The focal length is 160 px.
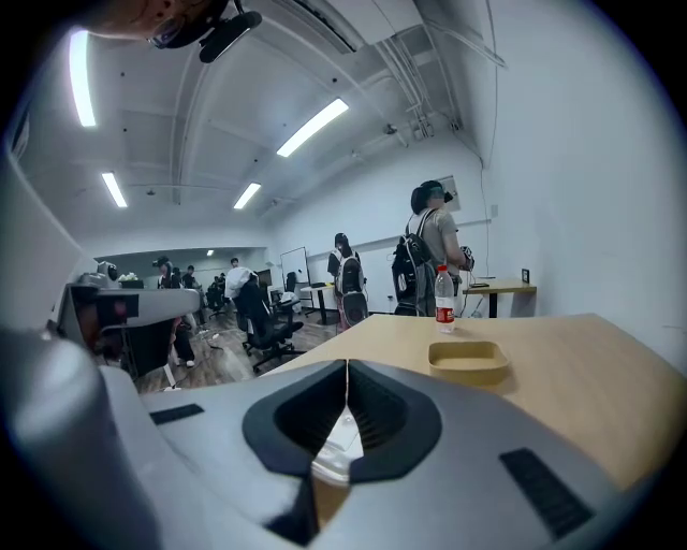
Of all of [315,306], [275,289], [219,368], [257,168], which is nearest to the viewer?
[219,368]

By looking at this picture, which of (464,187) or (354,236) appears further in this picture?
(354,236)

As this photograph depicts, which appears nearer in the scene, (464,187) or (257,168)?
(464,187)

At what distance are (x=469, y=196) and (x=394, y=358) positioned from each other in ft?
8.619

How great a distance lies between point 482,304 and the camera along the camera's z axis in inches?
78.56

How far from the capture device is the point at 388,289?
3029 mm

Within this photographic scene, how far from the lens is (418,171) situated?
225.2 centimetres

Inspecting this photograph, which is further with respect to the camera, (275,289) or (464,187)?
(275,289)

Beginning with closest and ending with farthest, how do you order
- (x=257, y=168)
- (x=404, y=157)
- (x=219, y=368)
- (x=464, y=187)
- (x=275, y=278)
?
(x=219, y=368) < (x=464, y=187) < (x=404, y=157) < (x=257, y=168) < (x=275, y=278)

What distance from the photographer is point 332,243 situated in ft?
11.747

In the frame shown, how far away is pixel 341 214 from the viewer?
329.8cm

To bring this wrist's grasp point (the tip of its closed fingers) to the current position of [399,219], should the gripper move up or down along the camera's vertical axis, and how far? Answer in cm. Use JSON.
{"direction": "up", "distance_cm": 107.0}

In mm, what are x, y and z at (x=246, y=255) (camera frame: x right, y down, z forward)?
(-3727, -886, 5430)

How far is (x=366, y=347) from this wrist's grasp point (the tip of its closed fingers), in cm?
43.7

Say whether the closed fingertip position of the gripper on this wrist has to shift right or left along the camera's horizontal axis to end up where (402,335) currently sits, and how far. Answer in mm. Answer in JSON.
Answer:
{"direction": "right", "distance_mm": 206}

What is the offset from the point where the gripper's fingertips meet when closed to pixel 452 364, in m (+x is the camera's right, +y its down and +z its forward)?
(0.258, 0.150, 0.212)

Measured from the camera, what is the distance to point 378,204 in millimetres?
2791

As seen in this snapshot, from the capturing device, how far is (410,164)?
230.1 centimetres

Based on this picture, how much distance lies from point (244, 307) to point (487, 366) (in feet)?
6.066

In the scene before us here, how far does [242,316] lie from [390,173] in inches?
124.84

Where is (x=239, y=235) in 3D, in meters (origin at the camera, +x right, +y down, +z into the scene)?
(-3.324, -1.345, 4.429)

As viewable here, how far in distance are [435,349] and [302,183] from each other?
4.035m

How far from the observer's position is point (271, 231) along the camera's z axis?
16.711 feet

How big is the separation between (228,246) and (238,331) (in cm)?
269.9

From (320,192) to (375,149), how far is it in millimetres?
1589

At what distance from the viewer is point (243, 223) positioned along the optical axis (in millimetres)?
4486

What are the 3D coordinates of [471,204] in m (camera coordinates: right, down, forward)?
(1.806, -1.076, 1.882)
